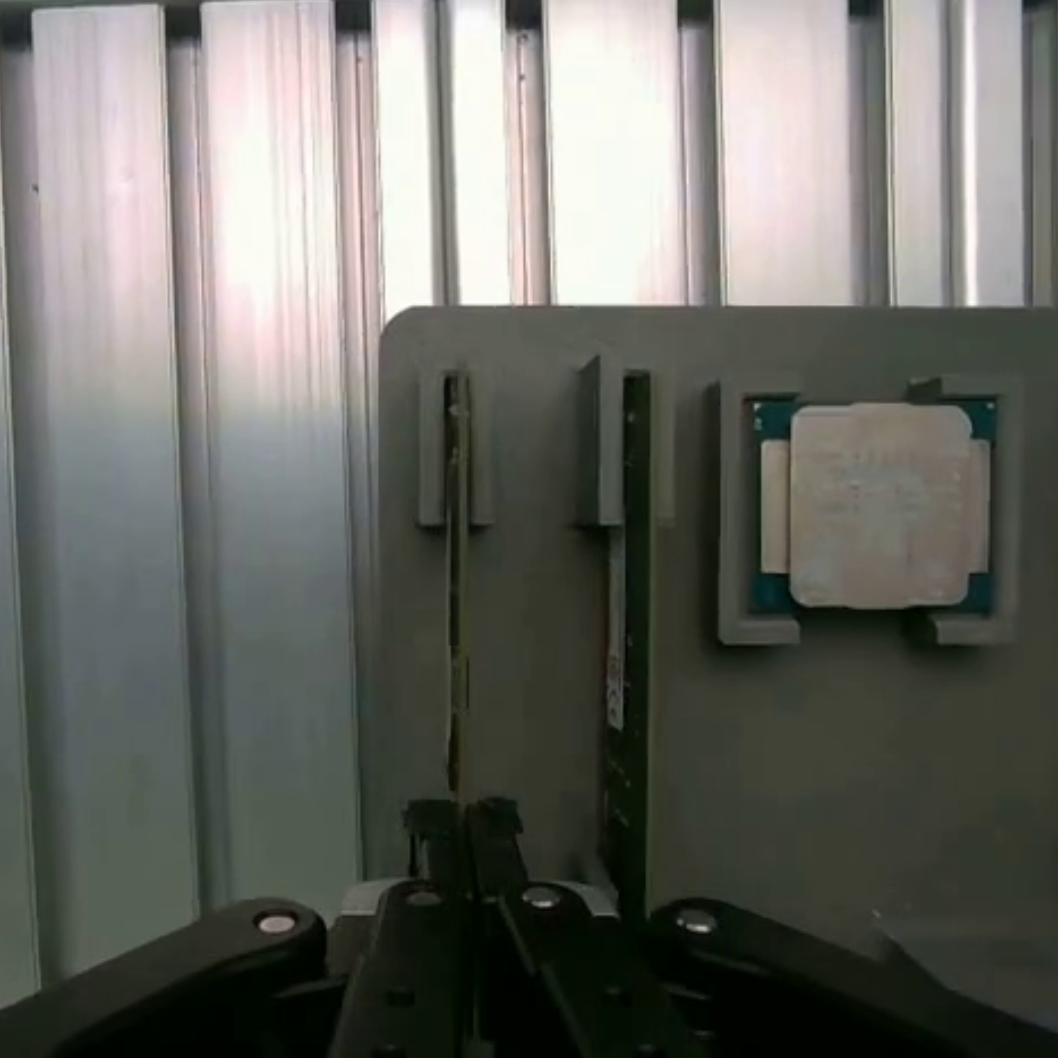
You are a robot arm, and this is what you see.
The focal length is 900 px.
As the camera sees it, on which side, right or left, is the ram free to be touched without a sideways swipe also catching the square silver processor chip at pixel [884, 504]? -> left
If this photo were rotated a full 360 degrees, would the ram end up to the right or left of the square silver processor chip at pixel [884, 504]? -> left
